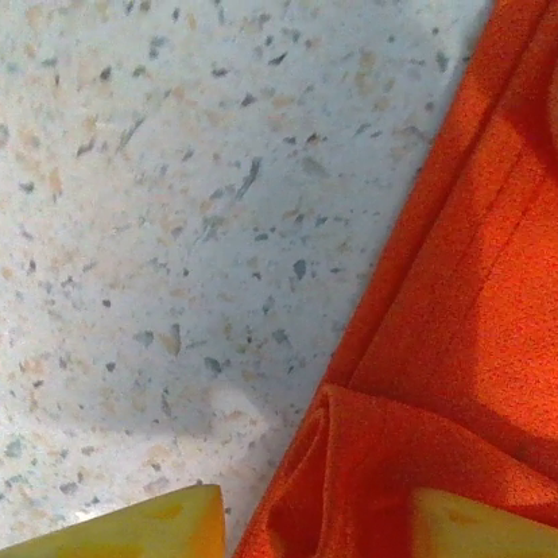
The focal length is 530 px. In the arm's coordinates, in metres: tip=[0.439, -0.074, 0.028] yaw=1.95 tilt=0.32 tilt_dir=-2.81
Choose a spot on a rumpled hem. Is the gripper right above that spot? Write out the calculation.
Rumpled hem: at (371, 458)
Spot straight below the gripper: (313, 515)
Offset right in the image ≈ 0.011 m
Offset up in the image ≈ 0.009 m
Image right, in the arm's axes = (cos(yaw), sin(yaw)) = (cos(1.95), sin(1.95)) = (-0.370, 0.929)
Image up, in the arm's axes = (-sin(yaw), cos(yaw)) = (-0.929, -0.370)
Move = offset right × image right + offset up × image up = 0.011 × (-0.370, 0.929) + 0.009 × (-0.929, -0.370) = (-0.012, 0.007) m
Target = tip + move = (0.439, -0.074) + (-0.012, 0.007) = (0.427, -0.067) m
Length of the move = √((-0.012)² + 0.007²) = 0.014 m
Lined up (within 0.02 m)? 0.014 < 0.02, so yes
